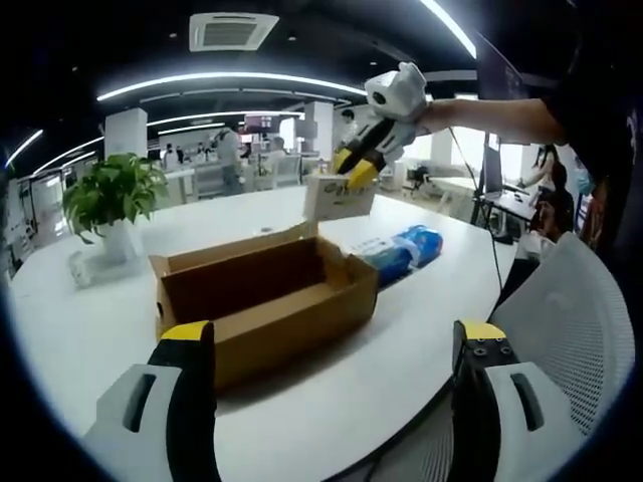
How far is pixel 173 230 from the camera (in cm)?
61.3

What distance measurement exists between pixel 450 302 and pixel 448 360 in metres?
0.14

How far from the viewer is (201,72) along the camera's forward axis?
259.1cm

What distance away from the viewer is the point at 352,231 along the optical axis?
0.65m

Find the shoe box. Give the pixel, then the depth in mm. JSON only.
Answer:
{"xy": [263, 301], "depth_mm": 340}

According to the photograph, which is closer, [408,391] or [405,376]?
[408,391]

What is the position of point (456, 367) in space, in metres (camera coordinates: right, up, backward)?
(0.057, -0.060, -0.069)

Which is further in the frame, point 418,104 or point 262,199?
point 262,199

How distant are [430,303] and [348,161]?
286mm

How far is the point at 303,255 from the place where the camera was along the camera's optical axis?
0.38m

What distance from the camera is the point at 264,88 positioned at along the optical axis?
453.3 cm

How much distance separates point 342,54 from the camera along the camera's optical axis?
313.9 cm

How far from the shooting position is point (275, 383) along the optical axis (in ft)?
0.67

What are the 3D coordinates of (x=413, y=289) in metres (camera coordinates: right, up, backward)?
(0.162, -0.111, -0.386)

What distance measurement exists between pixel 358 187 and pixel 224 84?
5.60m

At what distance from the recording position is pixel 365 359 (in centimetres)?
24.4

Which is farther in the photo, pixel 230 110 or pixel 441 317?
pixel 230 110

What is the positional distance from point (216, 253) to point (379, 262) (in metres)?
0.34
